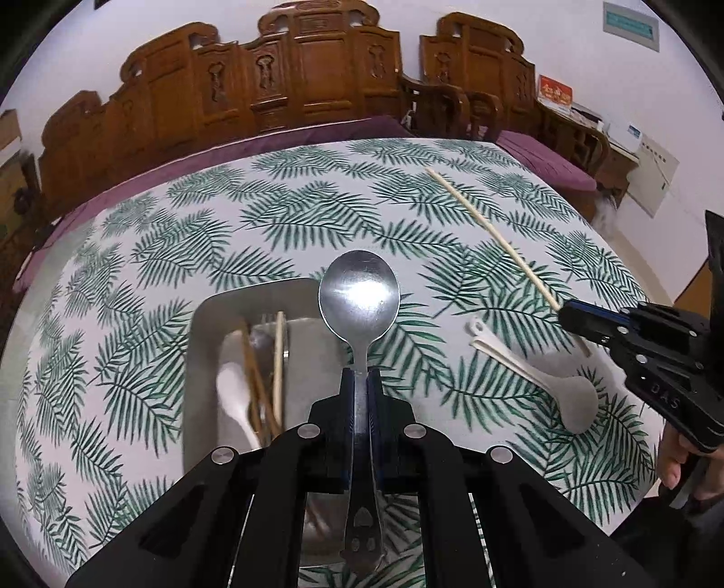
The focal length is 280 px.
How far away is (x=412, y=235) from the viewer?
346 mm

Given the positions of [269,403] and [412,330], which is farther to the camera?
[412,330]

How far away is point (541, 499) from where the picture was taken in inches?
1.89

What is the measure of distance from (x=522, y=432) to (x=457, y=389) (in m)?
0.07

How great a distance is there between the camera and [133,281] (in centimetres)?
30.6

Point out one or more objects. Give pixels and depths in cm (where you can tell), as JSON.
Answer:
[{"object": "chopstick", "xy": [490, 229]}, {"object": "metal tray", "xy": [203, 316], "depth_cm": 21.3}, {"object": "metal spoon", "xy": [359, 298], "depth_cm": 14.3}, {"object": "white plastic spoon", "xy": [543, 380], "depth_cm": 21.6}]

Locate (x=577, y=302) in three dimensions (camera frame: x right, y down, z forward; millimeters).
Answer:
(148, -3, 149)

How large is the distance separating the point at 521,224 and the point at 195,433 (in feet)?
1.59

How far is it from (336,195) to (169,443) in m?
0.40

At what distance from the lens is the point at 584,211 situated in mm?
896

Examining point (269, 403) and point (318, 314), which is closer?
point (269, 403)

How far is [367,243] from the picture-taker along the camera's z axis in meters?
0.34

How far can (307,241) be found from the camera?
33.9 cm

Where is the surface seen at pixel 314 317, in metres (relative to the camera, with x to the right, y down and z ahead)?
(-0.045, 0.009, 0.263)

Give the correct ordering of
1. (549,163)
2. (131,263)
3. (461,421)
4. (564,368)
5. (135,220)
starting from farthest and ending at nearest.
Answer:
(549,163), (135,220), (131,263), (564,368), (461,421)

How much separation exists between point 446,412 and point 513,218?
0.34m

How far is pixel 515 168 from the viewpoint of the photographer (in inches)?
20.60

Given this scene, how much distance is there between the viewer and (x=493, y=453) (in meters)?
0.07
